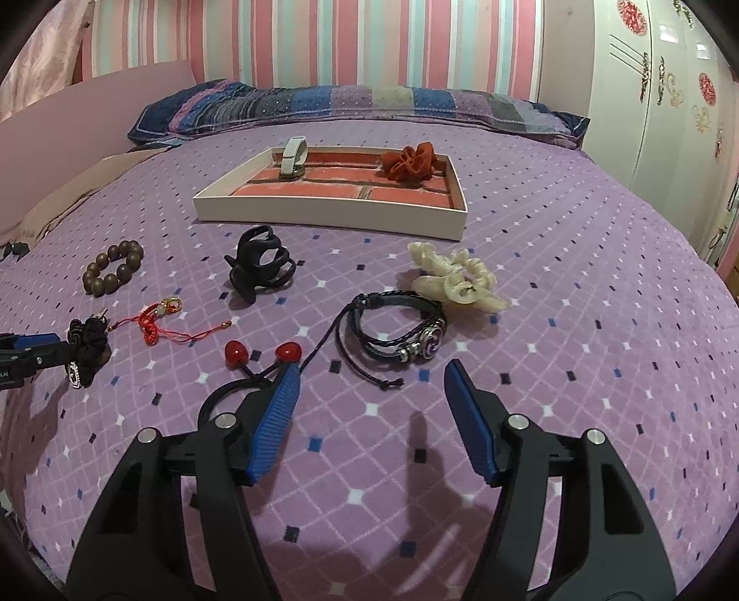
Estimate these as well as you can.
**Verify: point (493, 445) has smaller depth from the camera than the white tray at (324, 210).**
yes

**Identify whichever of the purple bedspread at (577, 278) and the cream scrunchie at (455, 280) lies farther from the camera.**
the purple bedspread

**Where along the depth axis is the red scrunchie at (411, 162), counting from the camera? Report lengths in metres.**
around 0.394 m

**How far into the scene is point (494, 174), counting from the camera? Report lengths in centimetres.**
around 47.3 cm

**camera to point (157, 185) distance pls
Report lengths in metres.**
around 0.495 m

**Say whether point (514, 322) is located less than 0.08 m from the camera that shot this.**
no

